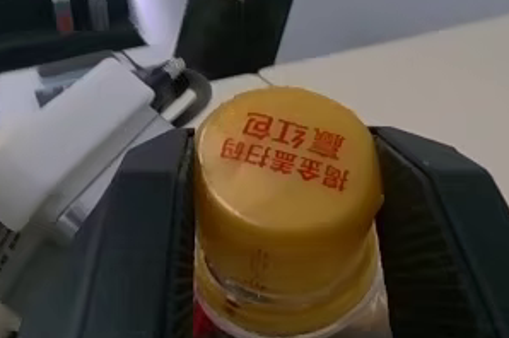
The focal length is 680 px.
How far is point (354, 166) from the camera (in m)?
0.085
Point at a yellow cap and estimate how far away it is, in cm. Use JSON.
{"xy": [286, 180], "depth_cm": 8.8}
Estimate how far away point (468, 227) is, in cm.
7.0
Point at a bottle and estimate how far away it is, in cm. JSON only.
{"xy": [316, 297], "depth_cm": 9.4}
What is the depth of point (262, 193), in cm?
8.7
